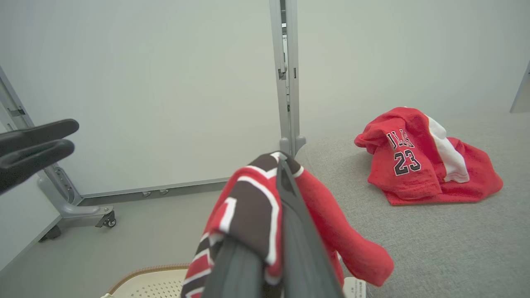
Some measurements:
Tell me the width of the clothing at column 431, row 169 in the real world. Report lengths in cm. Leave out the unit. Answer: 11.7
